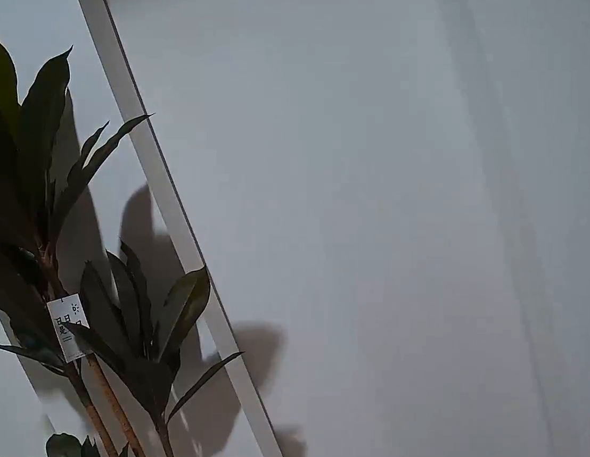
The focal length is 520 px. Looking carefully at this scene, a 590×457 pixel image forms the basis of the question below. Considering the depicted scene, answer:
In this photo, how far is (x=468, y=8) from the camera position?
117.2 cm

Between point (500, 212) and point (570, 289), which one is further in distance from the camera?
point (500, 212)

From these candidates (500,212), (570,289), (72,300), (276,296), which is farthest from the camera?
(276,296)

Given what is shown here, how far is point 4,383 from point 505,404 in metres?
1.506

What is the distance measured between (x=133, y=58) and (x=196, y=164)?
30.9 cm

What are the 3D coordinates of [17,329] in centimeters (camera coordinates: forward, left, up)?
(111.2, 61.5, -20.7)

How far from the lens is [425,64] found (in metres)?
1.345

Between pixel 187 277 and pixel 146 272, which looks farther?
pixel 146 272

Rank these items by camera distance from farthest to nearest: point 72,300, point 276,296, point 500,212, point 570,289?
point 276,296, point 500,212, point 570,289, point 72,300

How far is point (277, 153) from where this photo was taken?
138.9 cm

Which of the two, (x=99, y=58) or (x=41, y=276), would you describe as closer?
(x=41, y=276)

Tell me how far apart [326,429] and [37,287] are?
86.9 cm

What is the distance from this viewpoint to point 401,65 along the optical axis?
135.0 centimetres

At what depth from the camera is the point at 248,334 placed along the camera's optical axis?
1.436 metres

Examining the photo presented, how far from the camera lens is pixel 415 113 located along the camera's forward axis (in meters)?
1.358

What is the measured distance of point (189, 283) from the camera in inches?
43.66

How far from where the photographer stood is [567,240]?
117.8 cm

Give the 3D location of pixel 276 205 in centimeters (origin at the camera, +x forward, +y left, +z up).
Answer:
(140.0, 5.2, 6.7)

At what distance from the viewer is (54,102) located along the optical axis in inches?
37.80

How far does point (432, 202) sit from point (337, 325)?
1.369ft

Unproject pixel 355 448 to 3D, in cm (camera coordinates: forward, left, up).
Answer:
(145.0, -17.7, -64.4)

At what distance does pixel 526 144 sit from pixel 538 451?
918 millimetres

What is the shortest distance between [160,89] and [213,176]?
25.3cm
